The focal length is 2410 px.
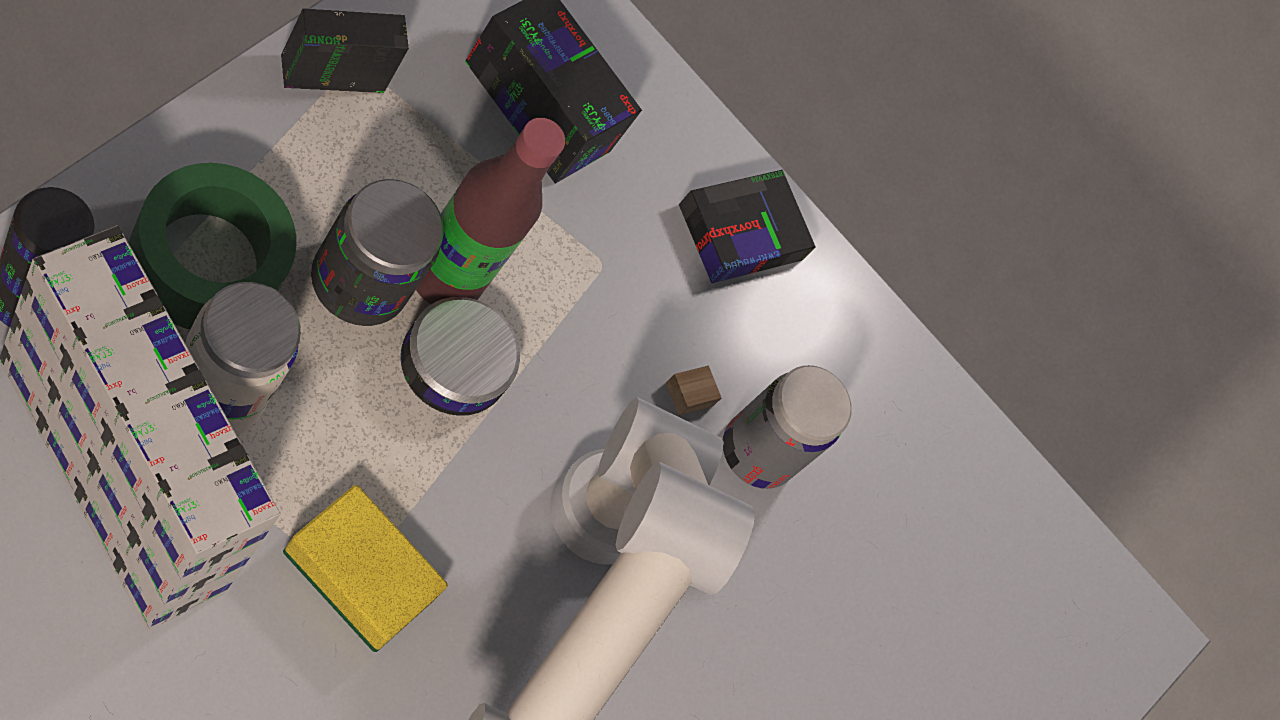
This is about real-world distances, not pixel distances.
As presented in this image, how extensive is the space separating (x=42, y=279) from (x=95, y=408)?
8.9 cm

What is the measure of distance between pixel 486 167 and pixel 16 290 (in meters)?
0.333

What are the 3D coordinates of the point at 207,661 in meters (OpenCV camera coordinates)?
(-0.298, 0.208, 1.661)

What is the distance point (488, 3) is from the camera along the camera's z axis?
76.76 inches

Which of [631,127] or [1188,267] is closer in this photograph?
[631,127]

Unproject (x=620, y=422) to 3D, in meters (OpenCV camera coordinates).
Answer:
(-0.014, 0.044, 1.715)

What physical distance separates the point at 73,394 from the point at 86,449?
0.044 m

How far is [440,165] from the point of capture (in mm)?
1876

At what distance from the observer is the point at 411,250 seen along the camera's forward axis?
171.8cm

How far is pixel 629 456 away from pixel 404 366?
8.38 inches

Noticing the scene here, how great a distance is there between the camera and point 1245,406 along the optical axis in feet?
10.781

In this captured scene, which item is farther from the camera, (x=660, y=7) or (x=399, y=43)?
(x=660, y=7)

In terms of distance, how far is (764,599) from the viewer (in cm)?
183.4

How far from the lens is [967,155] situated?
3.278m

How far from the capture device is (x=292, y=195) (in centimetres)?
182.0

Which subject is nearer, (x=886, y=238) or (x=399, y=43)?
(x=399, y=43)

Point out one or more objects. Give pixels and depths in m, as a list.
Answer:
- jar [245,348]: 1.620 m

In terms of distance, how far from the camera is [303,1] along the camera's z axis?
299.6 centimetres
